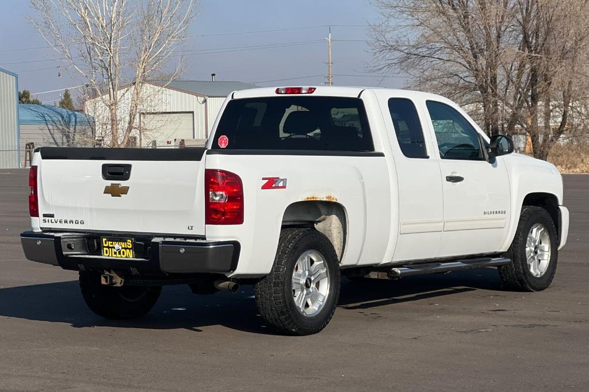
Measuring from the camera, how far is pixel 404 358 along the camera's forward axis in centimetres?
682

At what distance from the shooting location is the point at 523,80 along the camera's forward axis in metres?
41.0

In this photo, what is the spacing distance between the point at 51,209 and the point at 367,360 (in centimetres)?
293

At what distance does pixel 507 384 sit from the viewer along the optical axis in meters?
6.03

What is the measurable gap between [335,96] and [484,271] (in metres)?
4.31

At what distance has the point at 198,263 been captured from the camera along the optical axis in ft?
22.5

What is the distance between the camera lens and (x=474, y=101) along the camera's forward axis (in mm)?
41438

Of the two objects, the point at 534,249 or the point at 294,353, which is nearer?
the point at 294,353

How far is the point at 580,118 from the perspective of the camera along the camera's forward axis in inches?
1644

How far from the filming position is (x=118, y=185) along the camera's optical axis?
24.3 feet

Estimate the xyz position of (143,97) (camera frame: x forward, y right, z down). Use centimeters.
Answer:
(4759, -767, -501)

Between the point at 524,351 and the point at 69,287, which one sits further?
the point at 69,287

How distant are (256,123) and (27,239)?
258 centimetres

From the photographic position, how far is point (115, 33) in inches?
1802

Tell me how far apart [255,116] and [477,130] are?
2.29 m

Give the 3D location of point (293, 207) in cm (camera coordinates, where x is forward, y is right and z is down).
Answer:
(772, -1, 9)

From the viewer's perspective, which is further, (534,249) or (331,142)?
(534,249)

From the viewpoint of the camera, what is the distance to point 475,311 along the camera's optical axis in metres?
8.95

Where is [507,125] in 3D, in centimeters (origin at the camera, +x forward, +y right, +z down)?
(4131, 937, -313)

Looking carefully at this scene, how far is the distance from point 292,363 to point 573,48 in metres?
35.9

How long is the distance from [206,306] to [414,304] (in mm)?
2075

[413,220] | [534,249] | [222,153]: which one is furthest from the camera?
[534,249]

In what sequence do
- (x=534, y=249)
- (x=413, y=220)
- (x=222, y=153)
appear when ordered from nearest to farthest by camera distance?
(x=222, y=153)
(x=413, y=220)
(x=534, y=249)
